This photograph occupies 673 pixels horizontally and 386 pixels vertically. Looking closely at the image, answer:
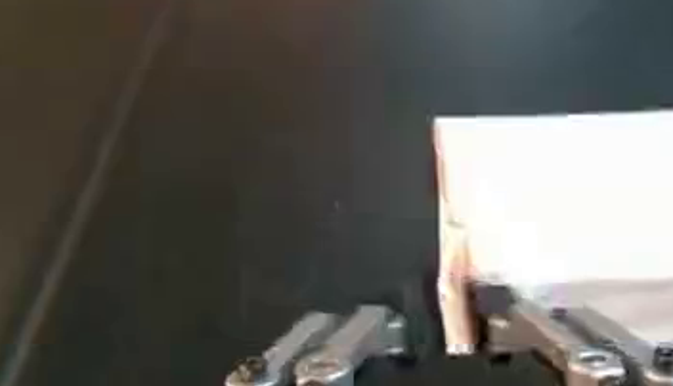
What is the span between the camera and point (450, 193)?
1.007 feet

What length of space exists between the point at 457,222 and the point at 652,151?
11.1 cm

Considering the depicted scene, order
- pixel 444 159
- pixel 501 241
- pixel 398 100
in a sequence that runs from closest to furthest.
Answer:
pixel 501 241
pixel 444 159
pixel 398 100

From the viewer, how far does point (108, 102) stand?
0.410 m

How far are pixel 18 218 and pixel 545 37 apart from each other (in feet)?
1.127

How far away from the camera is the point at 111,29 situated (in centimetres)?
47.5

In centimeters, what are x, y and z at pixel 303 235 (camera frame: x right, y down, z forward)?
(-1.5, 2.1, 31.6)

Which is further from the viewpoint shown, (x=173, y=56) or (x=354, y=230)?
(x=173, y=56)

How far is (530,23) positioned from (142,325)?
32.7 centimetres

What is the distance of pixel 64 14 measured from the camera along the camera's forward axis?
0.497 metres

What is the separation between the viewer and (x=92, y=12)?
19.55 inches

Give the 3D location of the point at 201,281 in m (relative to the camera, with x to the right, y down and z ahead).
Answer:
(-0.060, 0.040, 0.302)

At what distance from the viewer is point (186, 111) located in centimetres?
39.7

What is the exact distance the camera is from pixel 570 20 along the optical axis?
1.443 feet

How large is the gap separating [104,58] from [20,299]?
0.201 meters

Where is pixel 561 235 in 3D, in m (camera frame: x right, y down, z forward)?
(0.098, 0.019, 0.267)

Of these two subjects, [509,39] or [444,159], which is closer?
[444,159]

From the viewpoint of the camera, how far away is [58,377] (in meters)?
0.275

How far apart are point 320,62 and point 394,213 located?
149 millimetres

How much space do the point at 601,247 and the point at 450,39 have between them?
225mm

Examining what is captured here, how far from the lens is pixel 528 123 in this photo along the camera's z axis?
33.9 centimetres

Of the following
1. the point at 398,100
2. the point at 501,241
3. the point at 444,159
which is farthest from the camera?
the point at 398,100

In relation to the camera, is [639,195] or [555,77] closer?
[639,195]
